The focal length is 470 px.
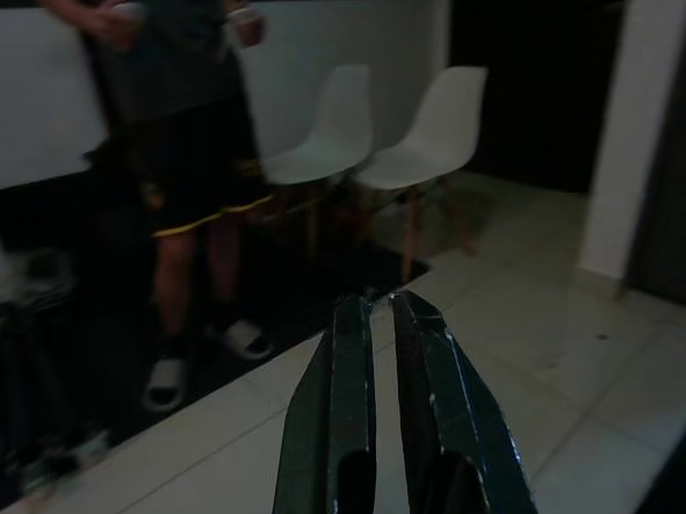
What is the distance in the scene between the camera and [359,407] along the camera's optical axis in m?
0.07

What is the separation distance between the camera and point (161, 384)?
120.2 centimetres

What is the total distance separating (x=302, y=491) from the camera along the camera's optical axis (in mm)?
66

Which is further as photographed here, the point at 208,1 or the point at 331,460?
the point at 208,1

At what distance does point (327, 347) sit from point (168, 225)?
1.16 m

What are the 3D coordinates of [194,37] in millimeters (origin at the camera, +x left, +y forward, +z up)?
(338, 1065, 500)

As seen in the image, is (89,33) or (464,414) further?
(89,33)

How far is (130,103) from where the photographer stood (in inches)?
41.06

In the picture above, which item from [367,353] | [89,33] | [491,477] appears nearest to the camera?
[491,477]

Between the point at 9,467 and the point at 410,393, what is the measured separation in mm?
1254

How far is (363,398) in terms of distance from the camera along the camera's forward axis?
7.5 centimetres

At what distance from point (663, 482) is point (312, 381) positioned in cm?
118.9

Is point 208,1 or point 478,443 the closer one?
point 478,443

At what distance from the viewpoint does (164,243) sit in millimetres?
1177

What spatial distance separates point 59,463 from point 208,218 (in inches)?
25.09

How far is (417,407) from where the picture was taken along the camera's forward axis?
7.9 cm

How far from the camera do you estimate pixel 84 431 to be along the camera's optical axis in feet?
3.53

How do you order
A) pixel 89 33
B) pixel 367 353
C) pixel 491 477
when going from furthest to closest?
pixel 89 33
pixel 367 353
pixel 491 477

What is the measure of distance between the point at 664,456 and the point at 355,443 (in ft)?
4.07

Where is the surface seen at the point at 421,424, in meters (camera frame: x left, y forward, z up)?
(-0.013, 0.076, -0.027)

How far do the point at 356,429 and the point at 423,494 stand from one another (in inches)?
0.59

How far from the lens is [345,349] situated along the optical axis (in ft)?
0.28

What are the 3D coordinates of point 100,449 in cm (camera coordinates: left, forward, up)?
(54.0, 106.3, -43.0)
